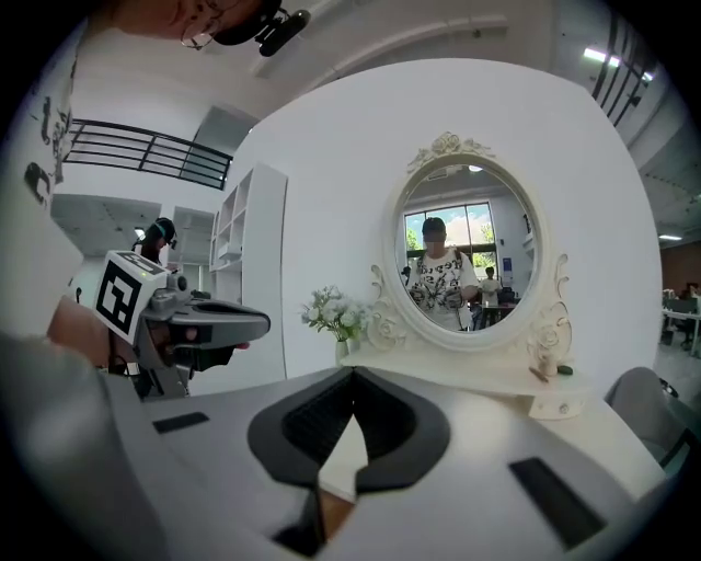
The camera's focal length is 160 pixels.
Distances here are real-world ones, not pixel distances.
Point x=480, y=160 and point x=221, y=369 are 139.5 cm apart.
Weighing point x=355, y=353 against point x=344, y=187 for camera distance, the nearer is point x=355, y=353.
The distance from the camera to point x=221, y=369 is 67.2 cm.
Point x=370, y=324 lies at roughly 57.0 cm from the camera.
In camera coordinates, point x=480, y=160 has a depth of 36.8 cm.
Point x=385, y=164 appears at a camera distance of 57.0 cm.
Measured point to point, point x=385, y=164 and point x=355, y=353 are 73.4 cm apart.
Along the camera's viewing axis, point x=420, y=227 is 51.6 cm out.
